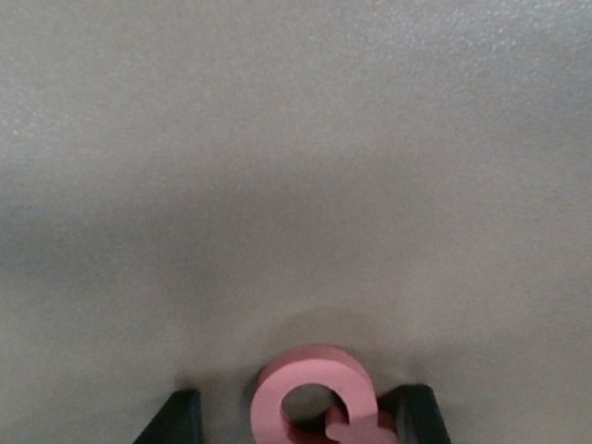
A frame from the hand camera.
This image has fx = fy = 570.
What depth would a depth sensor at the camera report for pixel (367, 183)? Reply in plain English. In this image, the depth of pixel (367, 183) is roughly 14.1 centimeters.
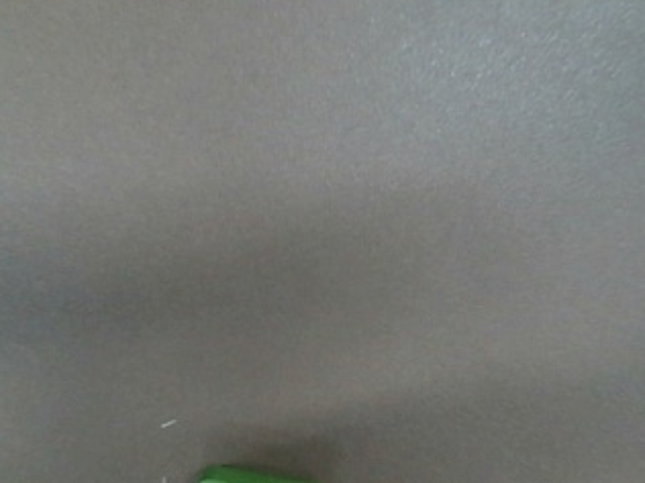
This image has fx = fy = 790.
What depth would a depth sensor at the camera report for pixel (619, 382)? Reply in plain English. In this image, the depth of pixel (619, 382) is roughly 18.6 centimeters.
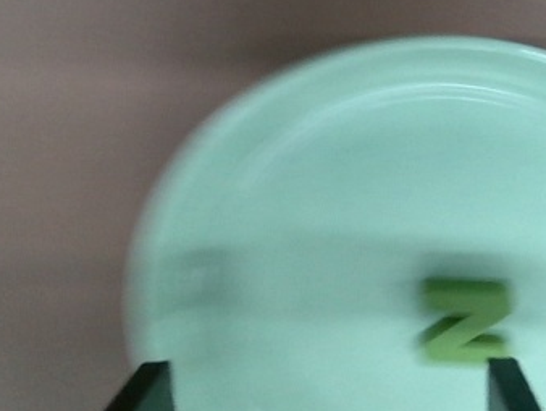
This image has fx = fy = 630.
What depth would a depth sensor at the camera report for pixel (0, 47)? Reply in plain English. In this image, the depth of pixel (0, 47) is roughly 22.4 centimeters.
